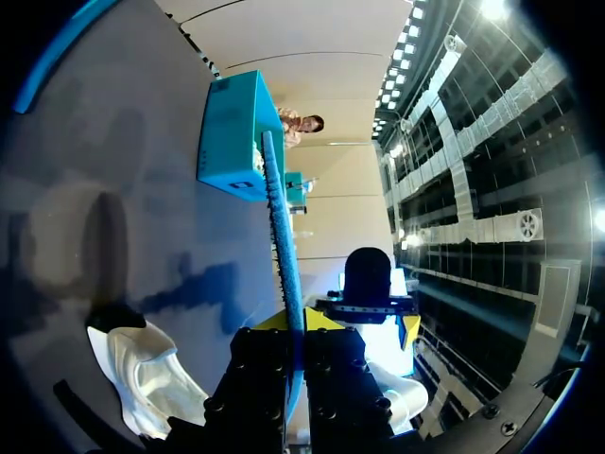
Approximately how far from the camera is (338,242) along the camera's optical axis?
234.1 cm

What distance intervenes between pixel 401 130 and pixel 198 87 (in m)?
6.904

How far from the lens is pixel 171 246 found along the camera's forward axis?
1.028 ft

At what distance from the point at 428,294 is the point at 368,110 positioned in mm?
5027

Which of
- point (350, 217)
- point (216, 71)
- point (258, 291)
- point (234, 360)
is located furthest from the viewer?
point (350, 217)

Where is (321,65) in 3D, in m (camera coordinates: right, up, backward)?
(0.214, 1.678, -1.500)

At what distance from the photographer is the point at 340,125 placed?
7.970 ft

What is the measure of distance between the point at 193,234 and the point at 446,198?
5.496 m

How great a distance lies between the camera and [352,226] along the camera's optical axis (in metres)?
2.382

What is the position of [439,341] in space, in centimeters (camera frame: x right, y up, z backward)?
(389.4, -310.1, -398.3)

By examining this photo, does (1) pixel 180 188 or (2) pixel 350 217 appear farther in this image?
(2) pixel 350 217

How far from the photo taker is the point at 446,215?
13.631ft

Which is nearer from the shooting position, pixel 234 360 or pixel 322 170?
pixel 234 360

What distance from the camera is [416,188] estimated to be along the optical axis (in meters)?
5.221

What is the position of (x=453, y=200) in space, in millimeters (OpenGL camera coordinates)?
(3758, 779, -3835)

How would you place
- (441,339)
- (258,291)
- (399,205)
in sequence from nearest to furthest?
(258,291) → (441,339) → (399,205)

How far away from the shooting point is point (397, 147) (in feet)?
18.868

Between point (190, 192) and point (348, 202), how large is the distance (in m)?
2.269

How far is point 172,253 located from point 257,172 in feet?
0.798

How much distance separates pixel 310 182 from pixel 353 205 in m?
0.719

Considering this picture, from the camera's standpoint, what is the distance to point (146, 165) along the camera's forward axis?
24.2 centimetres

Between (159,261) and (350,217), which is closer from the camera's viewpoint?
(159,261)

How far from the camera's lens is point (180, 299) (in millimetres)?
321
